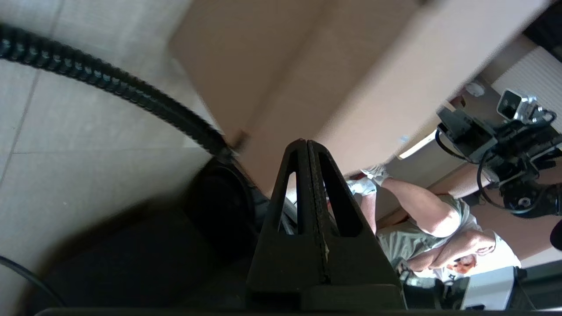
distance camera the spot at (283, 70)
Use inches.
7.1 in

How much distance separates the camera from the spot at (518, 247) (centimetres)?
112.4 cm

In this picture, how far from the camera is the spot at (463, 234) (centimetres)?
105.8 cm

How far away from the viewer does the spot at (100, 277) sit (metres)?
0.360 m

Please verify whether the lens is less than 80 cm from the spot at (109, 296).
Yes

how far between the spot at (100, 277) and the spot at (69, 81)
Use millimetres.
254 mm

